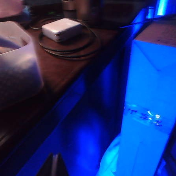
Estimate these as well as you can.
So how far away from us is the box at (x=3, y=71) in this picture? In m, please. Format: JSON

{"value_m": 0.247}

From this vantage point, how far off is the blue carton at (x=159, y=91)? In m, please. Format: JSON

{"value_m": 0.365}

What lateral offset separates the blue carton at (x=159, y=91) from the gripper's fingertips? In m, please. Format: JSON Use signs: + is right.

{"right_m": 0.183}

